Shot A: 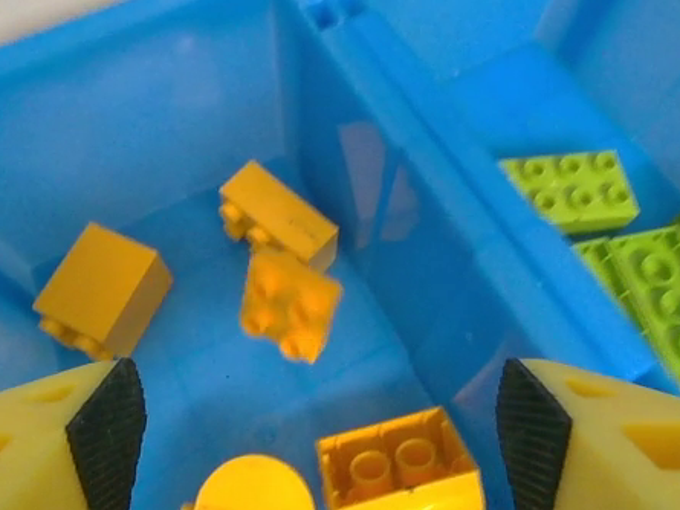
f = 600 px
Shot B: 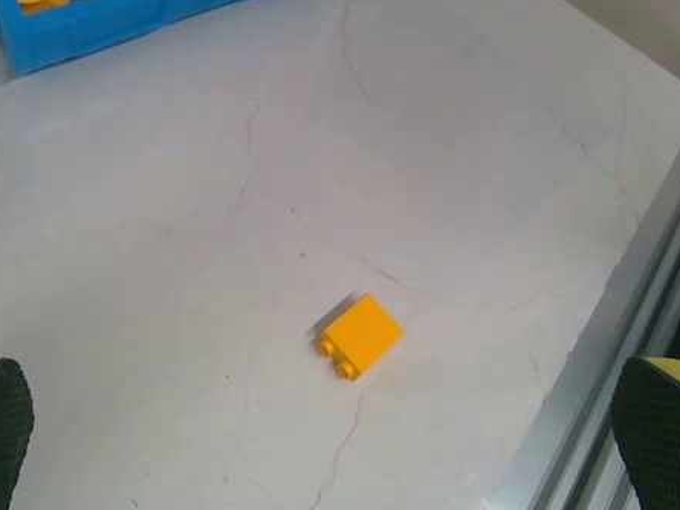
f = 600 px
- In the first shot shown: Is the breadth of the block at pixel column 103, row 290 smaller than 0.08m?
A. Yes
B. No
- A
